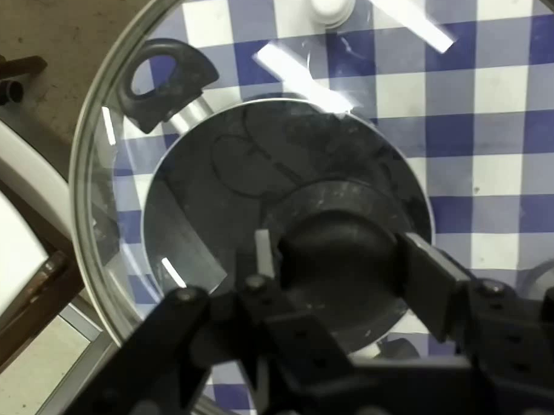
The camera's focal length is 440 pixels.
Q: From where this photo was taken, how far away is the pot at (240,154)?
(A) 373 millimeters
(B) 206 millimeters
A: B
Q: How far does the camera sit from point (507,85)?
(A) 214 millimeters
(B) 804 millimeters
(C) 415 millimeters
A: C
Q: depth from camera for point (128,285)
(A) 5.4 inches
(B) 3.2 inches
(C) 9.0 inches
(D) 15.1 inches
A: C
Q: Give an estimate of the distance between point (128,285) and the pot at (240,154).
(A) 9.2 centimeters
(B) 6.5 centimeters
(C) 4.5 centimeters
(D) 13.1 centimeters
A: A
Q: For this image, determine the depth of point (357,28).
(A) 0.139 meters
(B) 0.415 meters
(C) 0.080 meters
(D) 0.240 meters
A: B
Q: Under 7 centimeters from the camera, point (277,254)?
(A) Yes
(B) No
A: B
